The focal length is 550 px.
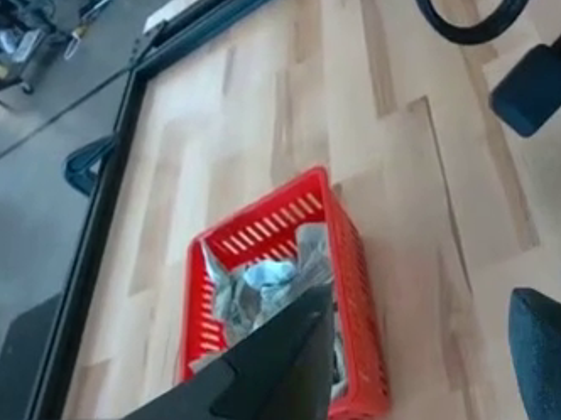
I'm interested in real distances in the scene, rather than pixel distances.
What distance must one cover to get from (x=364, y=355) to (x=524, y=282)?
0.092 metres

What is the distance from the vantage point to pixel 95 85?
3501 millimetres

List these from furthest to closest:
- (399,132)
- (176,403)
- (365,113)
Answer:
(365,113) > (399,132) > (176,403)

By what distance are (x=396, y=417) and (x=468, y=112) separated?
0.202 m

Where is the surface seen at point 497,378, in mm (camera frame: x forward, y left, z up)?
(254, -106, -83)

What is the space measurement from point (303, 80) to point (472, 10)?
16.5cm

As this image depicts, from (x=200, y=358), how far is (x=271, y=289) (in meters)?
0.058

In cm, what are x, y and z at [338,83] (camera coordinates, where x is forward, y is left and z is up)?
(46.9, -5.1, 10.9)

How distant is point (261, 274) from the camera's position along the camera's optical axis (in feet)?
1.075

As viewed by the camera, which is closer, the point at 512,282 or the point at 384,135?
the point at 512,282

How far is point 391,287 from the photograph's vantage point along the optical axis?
1.066ft

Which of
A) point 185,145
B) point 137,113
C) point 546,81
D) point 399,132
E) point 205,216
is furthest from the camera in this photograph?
point 137,113

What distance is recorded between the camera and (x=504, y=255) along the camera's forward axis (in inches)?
11.24

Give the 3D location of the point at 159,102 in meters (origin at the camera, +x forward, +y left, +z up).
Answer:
(0.681, 0.139, 0.128)

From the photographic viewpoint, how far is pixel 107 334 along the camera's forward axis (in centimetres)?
49.7

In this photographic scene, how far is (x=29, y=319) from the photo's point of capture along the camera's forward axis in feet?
8.196

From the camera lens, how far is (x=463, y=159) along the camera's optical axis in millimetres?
338

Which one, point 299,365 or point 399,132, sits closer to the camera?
point 299,365

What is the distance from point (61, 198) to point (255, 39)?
8.466 ft

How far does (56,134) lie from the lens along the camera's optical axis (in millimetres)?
3488

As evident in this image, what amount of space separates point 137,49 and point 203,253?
48.4 cm

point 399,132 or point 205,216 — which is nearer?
point 399,132

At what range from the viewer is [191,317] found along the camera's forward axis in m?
0.345
